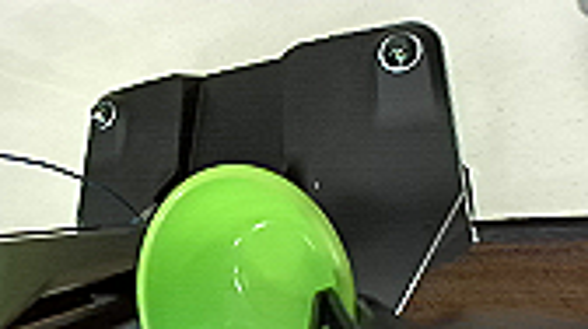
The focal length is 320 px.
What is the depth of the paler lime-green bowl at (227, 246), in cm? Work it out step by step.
Actual size ≈ 10.1 cm
Endpoints: (145, 246), (341, 246)
Apparent size = 341 − 145 = 196 px
Distance = focal length × actual size ÷ apparent size = 320 × 10.1 ÷ 196 = 16.5 cm
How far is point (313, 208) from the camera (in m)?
0.153
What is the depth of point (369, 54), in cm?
44.0
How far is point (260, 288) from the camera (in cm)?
17.6
